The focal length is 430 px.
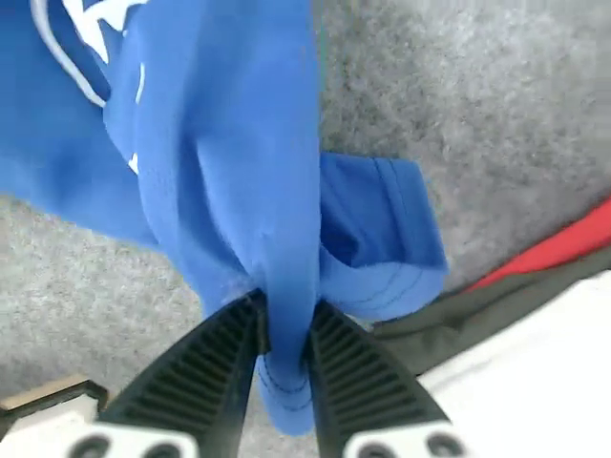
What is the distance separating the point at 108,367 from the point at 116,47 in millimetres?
183

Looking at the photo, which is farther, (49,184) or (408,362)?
(408,362)

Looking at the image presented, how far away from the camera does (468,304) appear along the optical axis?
0.234 metres

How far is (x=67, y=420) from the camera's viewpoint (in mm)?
250

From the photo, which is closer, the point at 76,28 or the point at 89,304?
the point at 76,28

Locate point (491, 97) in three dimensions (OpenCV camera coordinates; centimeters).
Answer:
(8.6, -6.4, 21.1)

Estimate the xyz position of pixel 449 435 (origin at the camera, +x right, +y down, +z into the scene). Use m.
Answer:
(0.023, 0.036, 0.075)

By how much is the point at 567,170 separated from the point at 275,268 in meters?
0.181

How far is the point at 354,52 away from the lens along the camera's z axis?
0.201 metres

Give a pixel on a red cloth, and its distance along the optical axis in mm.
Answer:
(563, 248), 229 mm

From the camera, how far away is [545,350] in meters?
0.209

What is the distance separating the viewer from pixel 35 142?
0.573 feet

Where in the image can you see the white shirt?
(535,363)

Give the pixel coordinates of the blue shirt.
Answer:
[240,143]

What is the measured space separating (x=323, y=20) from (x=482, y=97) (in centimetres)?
8.5

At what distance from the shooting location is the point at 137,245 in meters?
0.231

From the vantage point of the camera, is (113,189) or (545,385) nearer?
(113,189)

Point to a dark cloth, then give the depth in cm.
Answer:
(430, 329), 23.4 cm

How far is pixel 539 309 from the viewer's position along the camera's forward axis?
21.5 cm

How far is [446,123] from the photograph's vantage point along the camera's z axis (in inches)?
8.46
